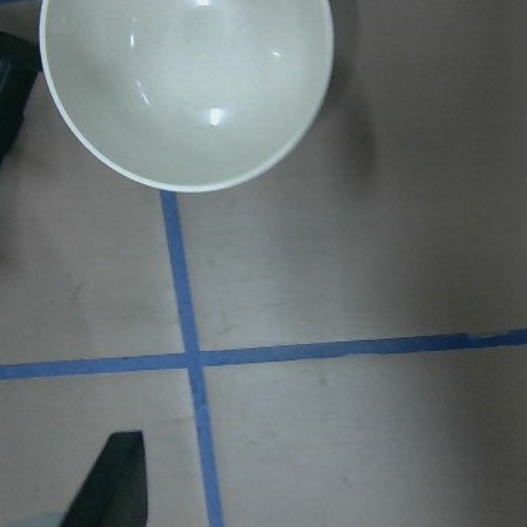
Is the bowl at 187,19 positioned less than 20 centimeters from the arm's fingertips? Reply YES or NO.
NO
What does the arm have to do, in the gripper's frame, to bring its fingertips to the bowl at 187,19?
left by 7.5 centimeters; up by 14.9 centimeters; forward by 24.6 centimeters
